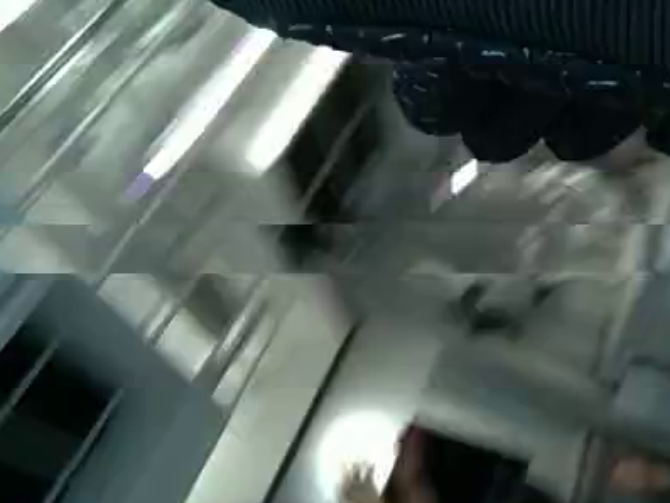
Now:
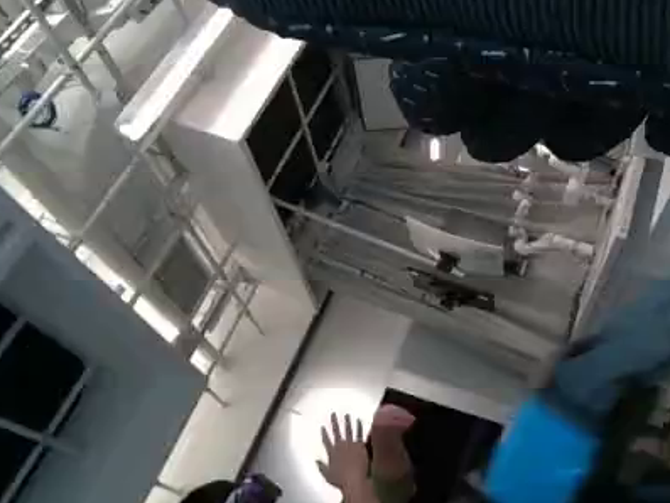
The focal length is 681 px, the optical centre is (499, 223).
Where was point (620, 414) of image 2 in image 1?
moved
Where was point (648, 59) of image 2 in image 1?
on the gripper
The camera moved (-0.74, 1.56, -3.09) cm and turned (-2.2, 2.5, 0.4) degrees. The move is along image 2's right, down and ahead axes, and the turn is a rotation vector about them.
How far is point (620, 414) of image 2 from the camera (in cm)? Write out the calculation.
Same point in image 1: it moved, so can't triangulate
Estimated depth ≈ 19.7 cm
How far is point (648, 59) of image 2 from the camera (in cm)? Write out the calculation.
Same point in image 1: it moves with the camera, so can't triangulate
Estimated depth ≈ 10.8 cm
